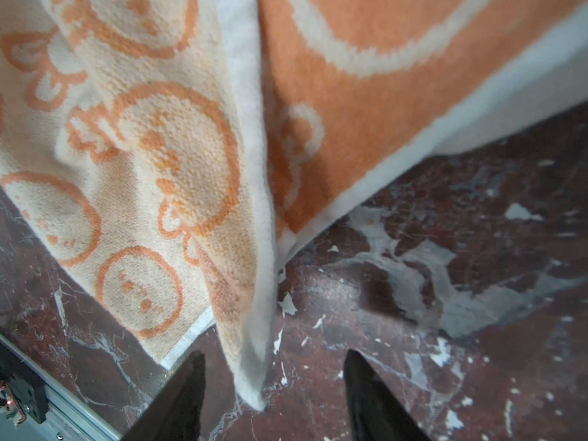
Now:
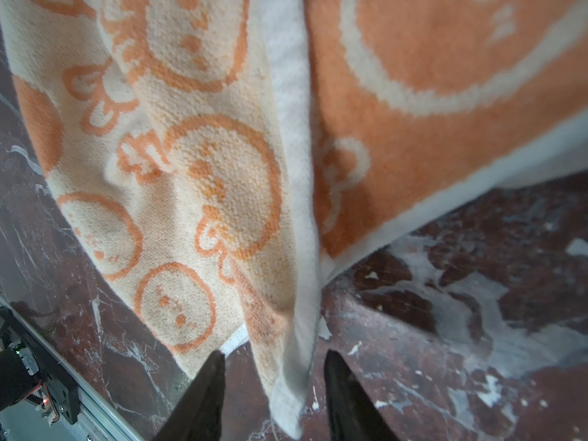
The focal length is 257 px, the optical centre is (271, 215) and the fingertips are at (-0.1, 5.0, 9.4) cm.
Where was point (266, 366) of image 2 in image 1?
[230, 343]
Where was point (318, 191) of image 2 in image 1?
[274, 161]
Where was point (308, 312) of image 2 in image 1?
[267, 284]
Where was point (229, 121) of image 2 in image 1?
[181, 90]
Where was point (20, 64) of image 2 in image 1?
out of view
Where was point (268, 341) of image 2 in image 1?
[233, 318]
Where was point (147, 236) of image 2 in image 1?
[106, 218]
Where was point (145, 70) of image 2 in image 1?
[88, 32]
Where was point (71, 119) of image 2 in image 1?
[12, 91]
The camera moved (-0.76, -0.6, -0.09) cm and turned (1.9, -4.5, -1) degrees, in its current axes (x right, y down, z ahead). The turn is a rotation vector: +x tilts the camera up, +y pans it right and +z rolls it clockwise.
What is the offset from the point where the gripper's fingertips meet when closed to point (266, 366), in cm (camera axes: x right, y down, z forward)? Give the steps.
Match in image 1: (230, 343)
Lens distortion: small
Without the rotation = (230, 343) rotated by (-1.9, 4.5, 1) degrees = (248, 352)
Disparity in x = 248 - 266 = -18 px
Pixels from centre = 248 - 271 = -23 px
Depth = (focal length · move right - pixels from centre · move ahead) / disparity = (257 · (-0.76) - (-23) · (-0.09)) / (-18) = (-195.32 - 2.07) / (-18) = -197.39 / (-18) = 11.0 cm
Right of the camera ≈ -0.2 cm
Down from the camera ≈ 6.1 cm
Offset = (right, down, depth) - fingertips = (-0.2, 6.1, 11.0) - (-0.1, 5.0, 9.4) = (-0.1, 1.1, 1.6) cm
Is that point where the fingertips would close? maybe
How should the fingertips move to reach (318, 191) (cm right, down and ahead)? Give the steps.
Match in image 1: (274, 161)
Lens distortion: small
Without the rotation = (274, 161) rotated by (-1.9, 4.5, 1) degrees = (295, 170)
Disparity in x = 295 - 318 = -23 px
Pixels from centre = 295 - 271 = 24 px
Depth = (focal length · move right - pixels from centre · move ahead) / disparity = (257 · (-0.76) - 24 · (-0.09)) / (-23) = (-195.32 - (-2.16)) / (-23) = -193.16 / (-23) = 8.4 cm
Right of the camera = (x - centre x) · depth / focal length = (318 - 271) · 8.4 / 257 = 1.5 cm
Down from the camera = (y - centre y) · depth / focal length = (191 - 215) · 8.4 / 257 = -0.8 cm
Offset = (right, down, depth) - fingertips = (1.5, -0.8, 8.4) - (-0.1, 5.0, 9.4) = (1.6, -5.8, -1.0) cm
Is that point where the fingertips would close? no
